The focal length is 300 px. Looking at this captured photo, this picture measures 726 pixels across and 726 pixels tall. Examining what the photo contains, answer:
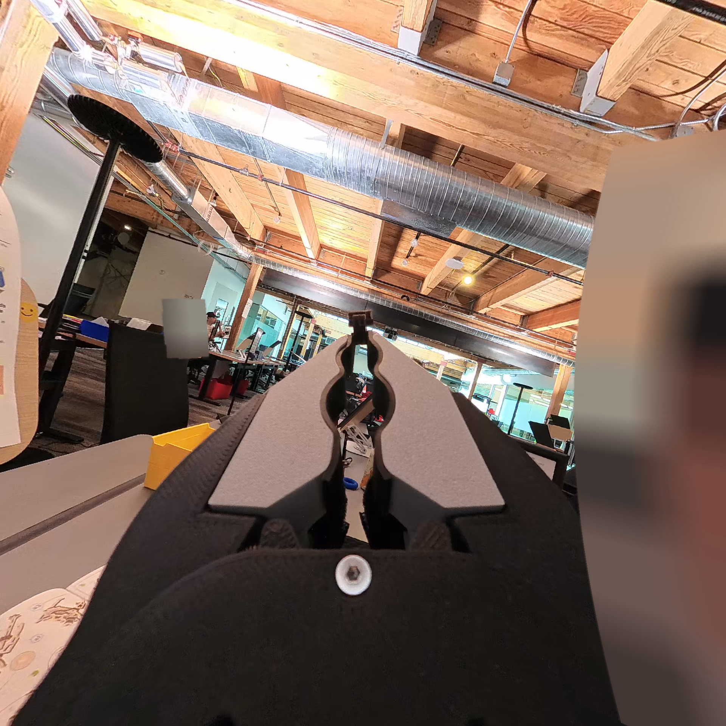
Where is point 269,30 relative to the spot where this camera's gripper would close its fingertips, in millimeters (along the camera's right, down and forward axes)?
(-611, -2149, 1829)

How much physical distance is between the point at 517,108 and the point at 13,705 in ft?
9.697

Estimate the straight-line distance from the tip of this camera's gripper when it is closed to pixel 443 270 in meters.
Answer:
5.187

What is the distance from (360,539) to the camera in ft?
2.232

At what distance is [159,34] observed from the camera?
2131 mm

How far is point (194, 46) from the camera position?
7.030 ft

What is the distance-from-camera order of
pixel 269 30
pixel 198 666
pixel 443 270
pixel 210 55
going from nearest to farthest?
pixel 198 666 < pixel 269 30 < pixel 210 55 < pixel 443 270

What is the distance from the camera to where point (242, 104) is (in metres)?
2.394

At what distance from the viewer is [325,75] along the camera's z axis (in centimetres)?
204.7

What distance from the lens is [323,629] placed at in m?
0.044

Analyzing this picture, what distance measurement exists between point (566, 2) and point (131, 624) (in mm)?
2985

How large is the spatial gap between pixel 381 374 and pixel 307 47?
2.821 meters

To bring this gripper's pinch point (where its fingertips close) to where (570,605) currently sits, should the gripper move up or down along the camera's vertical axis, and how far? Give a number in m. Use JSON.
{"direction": "down", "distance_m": 0.054}

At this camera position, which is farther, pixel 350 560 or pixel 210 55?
pixel 210 55

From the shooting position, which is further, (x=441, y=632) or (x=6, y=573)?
(x=6, y=573)

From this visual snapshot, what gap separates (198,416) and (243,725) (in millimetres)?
4210

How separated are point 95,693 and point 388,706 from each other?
0.124 feet

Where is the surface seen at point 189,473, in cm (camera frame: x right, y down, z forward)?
(-4.1, 2.6, 7.1)

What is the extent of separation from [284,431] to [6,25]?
3574mm

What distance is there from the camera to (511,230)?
8.477ft

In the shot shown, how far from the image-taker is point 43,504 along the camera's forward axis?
478 millimetres

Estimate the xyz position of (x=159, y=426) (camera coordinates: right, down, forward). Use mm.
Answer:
(-758, 237, 1132)

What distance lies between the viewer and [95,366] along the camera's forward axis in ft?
14.620

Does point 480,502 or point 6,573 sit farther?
point 6,573

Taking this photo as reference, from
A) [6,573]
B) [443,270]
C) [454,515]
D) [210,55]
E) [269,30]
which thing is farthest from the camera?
[443,270]

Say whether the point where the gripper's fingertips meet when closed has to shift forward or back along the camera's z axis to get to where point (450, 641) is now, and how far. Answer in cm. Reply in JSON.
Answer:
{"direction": "back", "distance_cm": 11.0}

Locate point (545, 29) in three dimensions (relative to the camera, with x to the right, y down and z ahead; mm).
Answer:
(1138, -2077, 1896)
